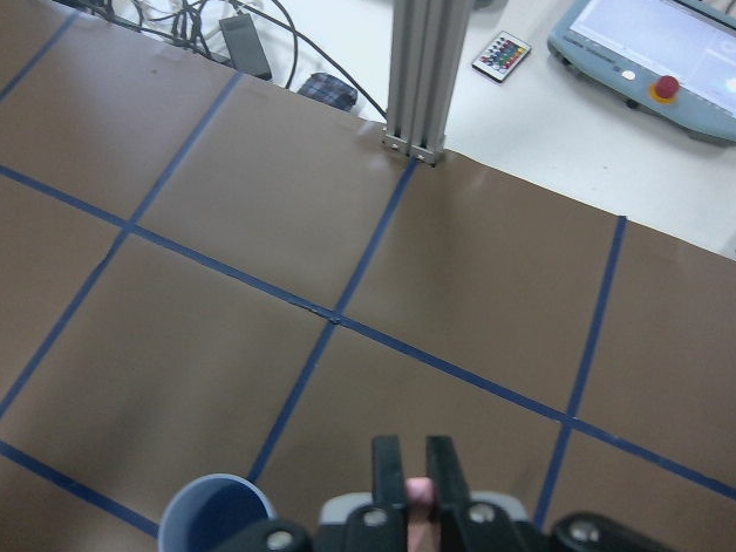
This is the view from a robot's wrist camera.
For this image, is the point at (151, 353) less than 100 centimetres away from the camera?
yes
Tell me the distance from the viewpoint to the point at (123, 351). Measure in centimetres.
53.2
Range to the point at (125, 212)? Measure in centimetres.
59.2
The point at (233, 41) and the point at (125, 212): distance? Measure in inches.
12.3
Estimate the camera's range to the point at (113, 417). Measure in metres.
0.507
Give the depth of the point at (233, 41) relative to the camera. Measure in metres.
0.753
